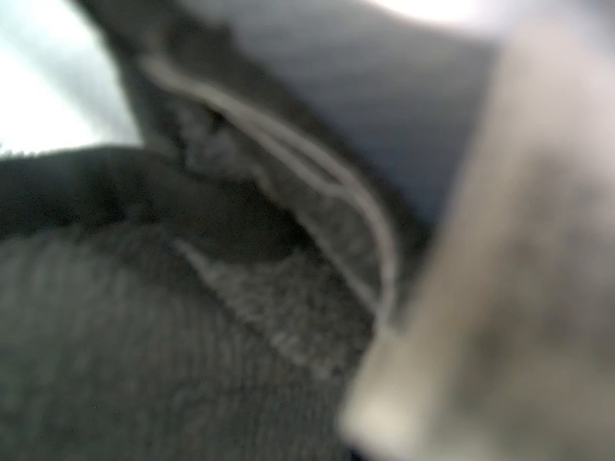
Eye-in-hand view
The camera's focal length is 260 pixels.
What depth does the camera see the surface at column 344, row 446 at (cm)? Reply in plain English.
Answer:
The surface at column 344, row 446 sits about 6.0 cm away.
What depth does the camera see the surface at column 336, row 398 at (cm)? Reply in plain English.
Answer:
The surface at column 336, row 398 sits about 6.8 cm away.
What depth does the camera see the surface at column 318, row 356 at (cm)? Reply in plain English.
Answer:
The surface at column 318, row 356 sits about 5.2 cm away.
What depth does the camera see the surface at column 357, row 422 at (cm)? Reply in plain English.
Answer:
The surface at column 357, row 422 sits about 6.2 cm away.
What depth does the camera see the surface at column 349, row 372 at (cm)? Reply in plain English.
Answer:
The surface at column 349, row 372 sits about 5.5 cm away.
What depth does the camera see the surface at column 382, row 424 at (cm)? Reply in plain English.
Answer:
The surface at column 382, row 424 sits about 4.7 cm away.
